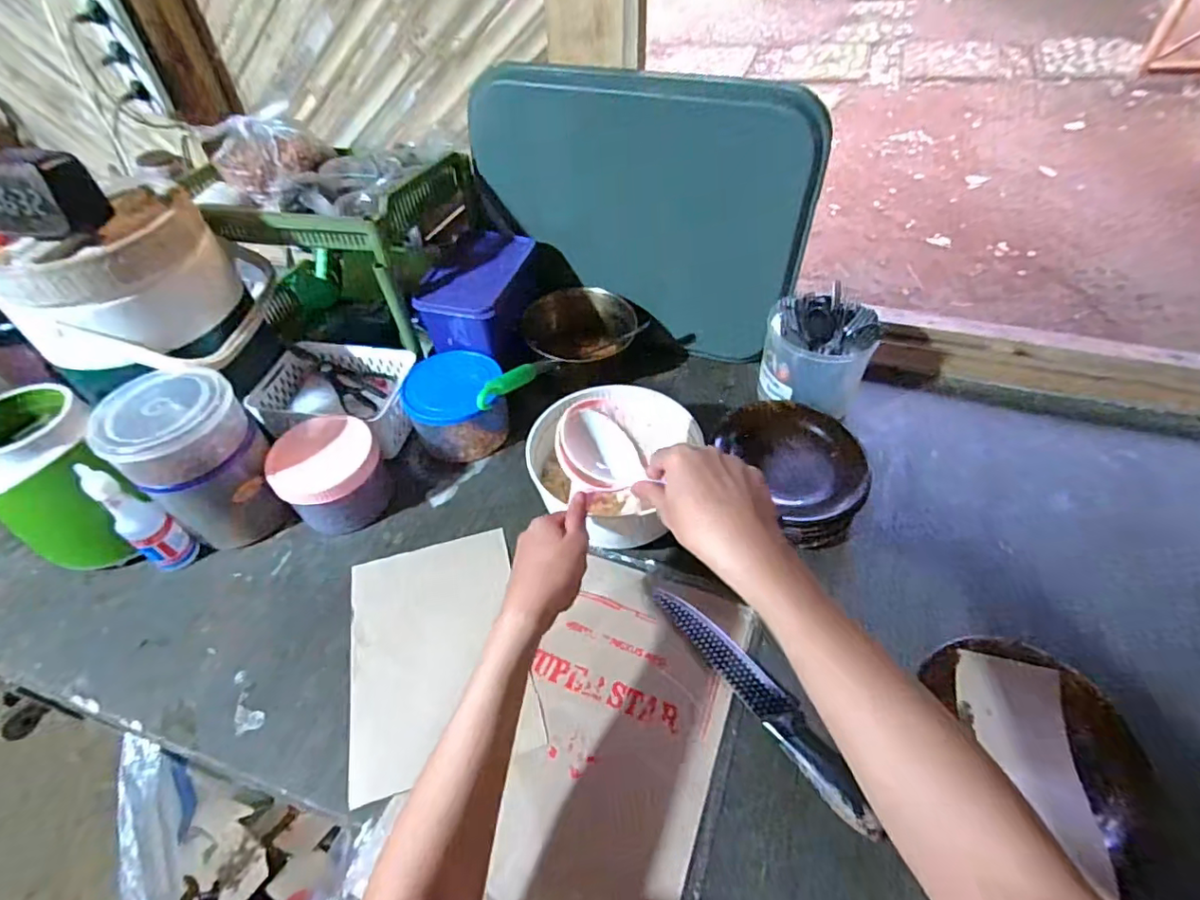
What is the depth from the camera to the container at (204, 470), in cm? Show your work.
Opposite edges: (136, 378), (254, 544)
Actual size across the line of sight ≈ 24.4 cm
Size in pixels = √((254 − 136)² + (544 − 378)²) = 204 px
Focal length ≈ 560 px
Distance from the camera = focal length × actual size ÷ size in pixels = 560 × 24.4 ÷ 204 = 67.0 cm
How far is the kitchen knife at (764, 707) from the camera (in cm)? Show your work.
Opposite edges: (669, 592), (881, 839)
Actual size across the line of sight ≈ 33.0 cm
Size in pixels = √((881 − 669)² + (839 − 592)²) = 326 px
Distance from the camera = focal length × actual size ÷ size in pixels = 560 × 33.0 ÷ 326 = 56.7 cm
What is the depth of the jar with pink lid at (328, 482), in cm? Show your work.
Opposite edges: (265, 476), (390, 476)
Actual size across the line of sight ≈ 16.1 cm
Size in pixels = 390 − 265 = 125 px
Distance from the camera = focal length × actual size ÷ size in pixels = 560 × 16.1 ÷ 125 = 72.1 cm
